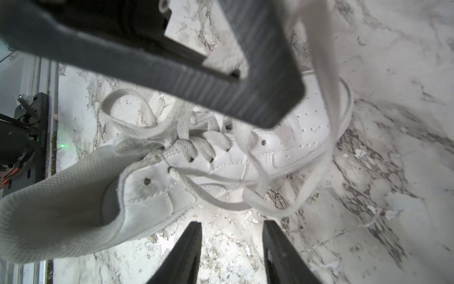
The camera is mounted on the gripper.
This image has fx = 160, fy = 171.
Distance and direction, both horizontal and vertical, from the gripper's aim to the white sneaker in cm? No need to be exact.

Left: 7 cm / up: 2 cm

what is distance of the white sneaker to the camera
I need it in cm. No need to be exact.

Around 9 cm

